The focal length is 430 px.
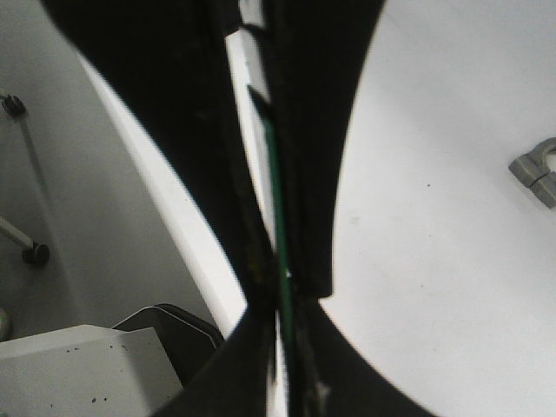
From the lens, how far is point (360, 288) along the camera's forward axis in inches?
10.65

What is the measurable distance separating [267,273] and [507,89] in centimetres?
30.0

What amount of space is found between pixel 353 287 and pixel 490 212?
104mm

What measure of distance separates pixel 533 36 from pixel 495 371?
256mm

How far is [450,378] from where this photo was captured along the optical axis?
0.804ft

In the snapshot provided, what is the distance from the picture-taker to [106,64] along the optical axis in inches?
2.62

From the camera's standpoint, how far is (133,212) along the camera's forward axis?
4.041ft

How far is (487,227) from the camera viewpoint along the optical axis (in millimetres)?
279

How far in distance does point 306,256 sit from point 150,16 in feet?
0.181

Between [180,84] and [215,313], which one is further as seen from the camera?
[215,313]

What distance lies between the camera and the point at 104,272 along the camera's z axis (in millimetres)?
1171

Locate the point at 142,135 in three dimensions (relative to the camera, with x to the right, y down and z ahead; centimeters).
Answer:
(-10.4, -4.9, 33.6)

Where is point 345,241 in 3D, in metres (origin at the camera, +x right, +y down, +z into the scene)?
(0.046, 0.029, 0.284)

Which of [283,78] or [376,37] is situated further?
[376,37]

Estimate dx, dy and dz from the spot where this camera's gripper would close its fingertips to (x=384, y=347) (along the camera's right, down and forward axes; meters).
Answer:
(0.062, 0.057, 0.138)

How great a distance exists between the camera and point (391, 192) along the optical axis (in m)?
0.295

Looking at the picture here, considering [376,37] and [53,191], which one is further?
[53,191]

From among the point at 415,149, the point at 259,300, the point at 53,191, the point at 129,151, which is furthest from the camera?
the point at 53,191

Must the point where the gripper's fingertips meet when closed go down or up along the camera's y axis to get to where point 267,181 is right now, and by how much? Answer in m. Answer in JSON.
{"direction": "up", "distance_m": 0.035}

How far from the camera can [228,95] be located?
71 millimetres

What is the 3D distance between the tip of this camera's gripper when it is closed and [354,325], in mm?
159

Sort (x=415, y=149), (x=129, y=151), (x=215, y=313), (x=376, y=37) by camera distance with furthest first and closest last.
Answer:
(x=376, y=37) > (x=129, y=151) > (x=415, y=149) > (x=215, y=313)

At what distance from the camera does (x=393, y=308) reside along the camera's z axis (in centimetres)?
26.4

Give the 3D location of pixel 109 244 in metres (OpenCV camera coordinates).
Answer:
(-0.461, 0.128, 1.200)

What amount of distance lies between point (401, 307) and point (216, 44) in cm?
23.4

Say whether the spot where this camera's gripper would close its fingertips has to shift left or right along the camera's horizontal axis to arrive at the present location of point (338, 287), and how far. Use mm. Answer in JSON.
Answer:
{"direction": "right", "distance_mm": 37}

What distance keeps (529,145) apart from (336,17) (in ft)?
0.940
